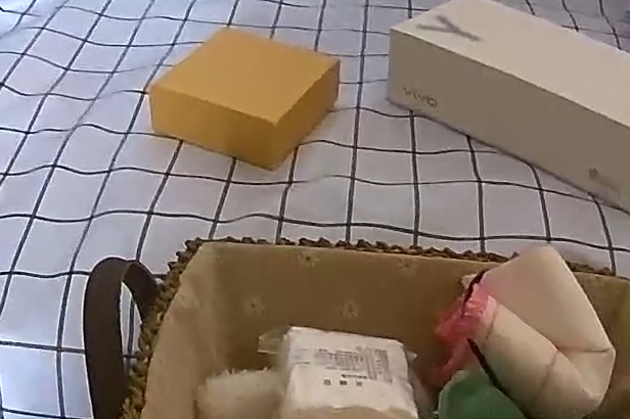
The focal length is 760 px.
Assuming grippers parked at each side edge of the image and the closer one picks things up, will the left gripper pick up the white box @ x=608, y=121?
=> No
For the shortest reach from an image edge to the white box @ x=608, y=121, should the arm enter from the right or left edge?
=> Right
